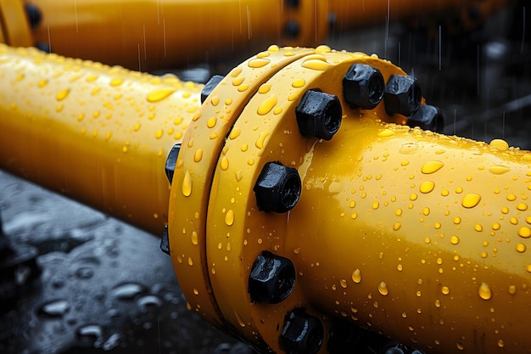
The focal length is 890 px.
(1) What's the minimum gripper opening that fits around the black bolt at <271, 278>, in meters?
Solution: ~0.024m
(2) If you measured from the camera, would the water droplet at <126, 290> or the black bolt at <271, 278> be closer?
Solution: the black bolt
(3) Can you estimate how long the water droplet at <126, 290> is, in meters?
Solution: ~0.028m
